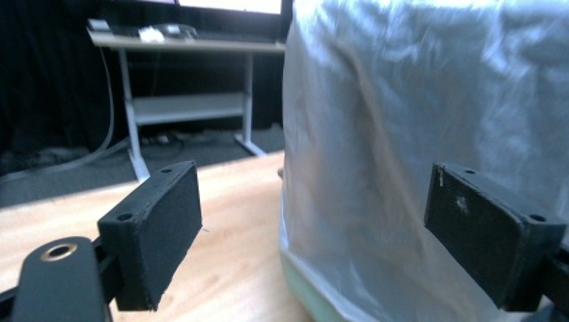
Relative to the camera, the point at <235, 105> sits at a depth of 1.95 meters.
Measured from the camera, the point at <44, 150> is 1.69 meters away.
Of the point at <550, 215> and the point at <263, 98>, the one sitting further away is the point at <263, 98>.
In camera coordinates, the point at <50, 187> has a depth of 1.43 meters.
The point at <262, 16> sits 1.85 meters from the camera.
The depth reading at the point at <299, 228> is 0.22 meters.
